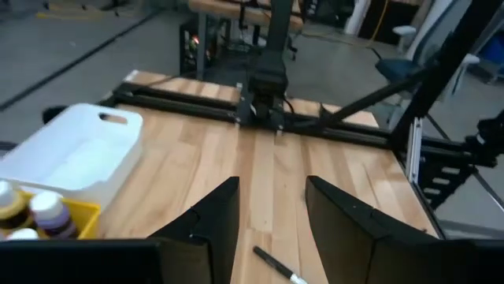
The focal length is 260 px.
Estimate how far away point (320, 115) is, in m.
0.70
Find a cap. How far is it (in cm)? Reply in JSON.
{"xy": [46, 204], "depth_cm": 29.5}
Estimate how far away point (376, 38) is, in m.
4.36
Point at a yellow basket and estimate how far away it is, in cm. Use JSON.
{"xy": [84, 211], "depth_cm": 35.5}
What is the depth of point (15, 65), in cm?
227.0
